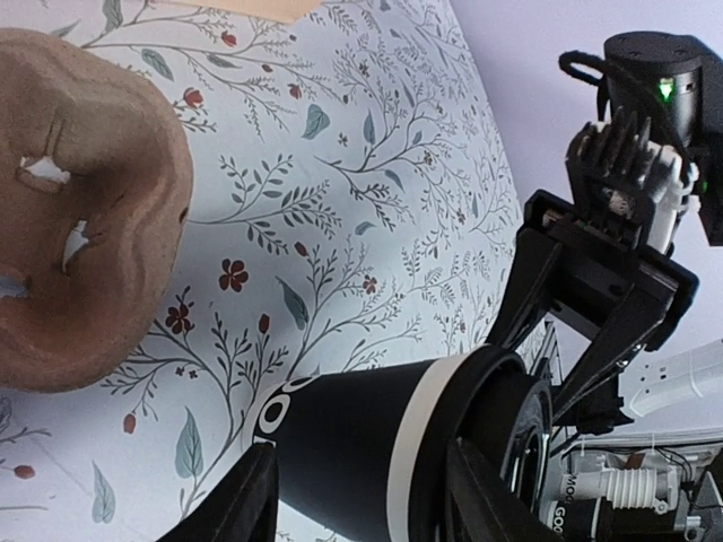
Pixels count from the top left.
[INFO] the spot at (50, 154) distance from the spot at (564, 250) (centimeters): 22.4
[INFO] depth of the spot at (235, 185) (centimeters): 18.7
[INFO] farther one between the spot at (624, 201) and the spot at (564, 250): spot at (564, 250)
[INFO] Euclidean the spot at (235, 185)–the spot at (624, 201) (centimeters): 17.2
